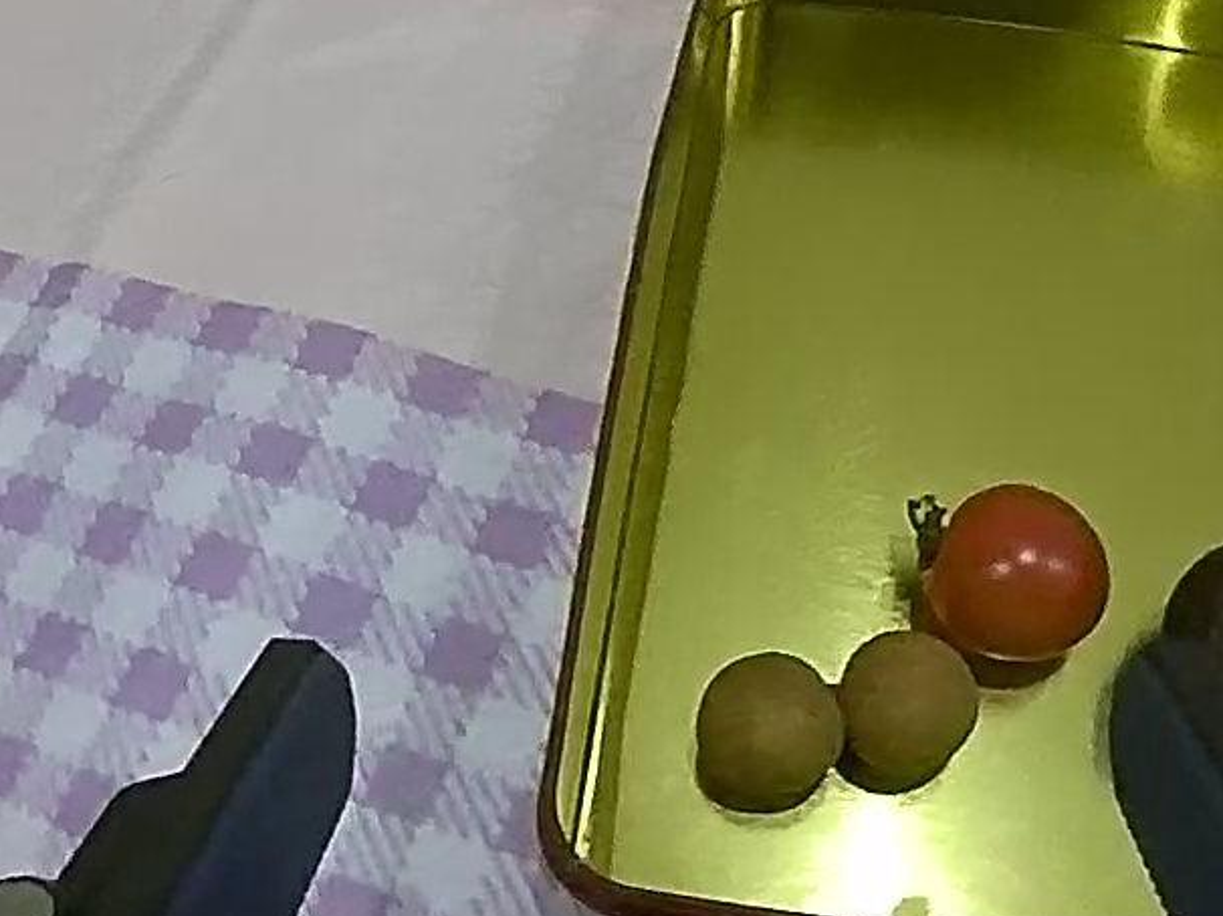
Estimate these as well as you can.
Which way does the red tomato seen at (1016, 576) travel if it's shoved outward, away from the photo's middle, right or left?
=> Right.
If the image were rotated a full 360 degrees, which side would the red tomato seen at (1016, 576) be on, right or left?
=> Right.
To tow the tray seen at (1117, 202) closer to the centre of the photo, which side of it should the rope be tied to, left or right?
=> Left.
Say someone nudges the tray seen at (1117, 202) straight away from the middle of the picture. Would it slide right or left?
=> Right.
